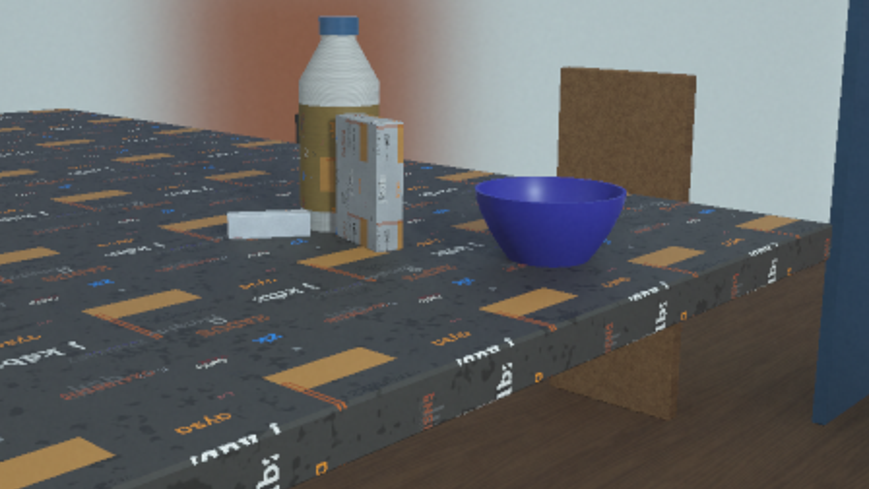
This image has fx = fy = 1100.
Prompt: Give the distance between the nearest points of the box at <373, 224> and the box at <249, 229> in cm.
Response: 1.9

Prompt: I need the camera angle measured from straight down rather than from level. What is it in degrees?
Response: 77

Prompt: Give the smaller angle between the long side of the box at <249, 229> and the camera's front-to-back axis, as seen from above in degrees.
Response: 76

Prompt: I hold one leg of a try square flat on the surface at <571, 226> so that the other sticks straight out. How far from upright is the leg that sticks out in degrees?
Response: 68

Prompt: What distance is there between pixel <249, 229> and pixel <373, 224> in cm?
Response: 9.9

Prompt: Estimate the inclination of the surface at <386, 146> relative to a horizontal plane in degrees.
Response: 90

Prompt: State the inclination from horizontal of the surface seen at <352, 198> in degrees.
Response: 90

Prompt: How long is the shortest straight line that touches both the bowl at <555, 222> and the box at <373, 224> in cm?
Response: 5.1

